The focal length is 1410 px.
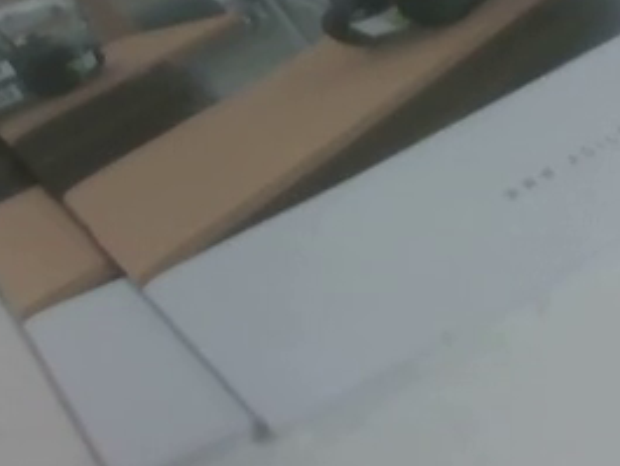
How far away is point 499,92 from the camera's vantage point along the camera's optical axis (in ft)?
1.159

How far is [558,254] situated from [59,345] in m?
0.110

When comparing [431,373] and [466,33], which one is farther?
[466,33]

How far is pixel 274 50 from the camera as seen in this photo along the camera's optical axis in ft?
1.207

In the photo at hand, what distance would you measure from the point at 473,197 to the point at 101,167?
88mm

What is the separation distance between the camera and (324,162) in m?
0.335

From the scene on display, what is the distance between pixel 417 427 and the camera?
0.916 ft

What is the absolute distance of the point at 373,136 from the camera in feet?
1.122

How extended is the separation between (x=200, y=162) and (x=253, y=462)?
0.290 feet

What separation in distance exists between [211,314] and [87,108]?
0.078 meters

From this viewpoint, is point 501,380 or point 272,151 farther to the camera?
point 272,151

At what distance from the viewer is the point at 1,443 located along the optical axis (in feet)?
0.909

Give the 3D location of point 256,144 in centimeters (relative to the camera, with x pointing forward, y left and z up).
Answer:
(34.1, 1.3, 2.2)

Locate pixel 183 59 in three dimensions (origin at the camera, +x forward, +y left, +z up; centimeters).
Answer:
(36.5, 3.3, 4.5)

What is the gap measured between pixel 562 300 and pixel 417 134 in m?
0.061

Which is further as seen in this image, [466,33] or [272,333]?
[466,33]

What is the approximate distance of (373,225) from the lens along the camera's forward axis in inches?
12.58

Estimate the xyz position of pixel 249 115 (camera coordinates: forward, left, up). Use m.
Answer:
(0.348, 0.015, 0.029)

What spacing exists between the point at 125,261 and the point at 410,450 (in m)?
0.078

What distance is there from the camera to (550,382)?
287 millimetres

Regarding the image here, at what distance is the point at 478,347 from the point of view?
29.4cm
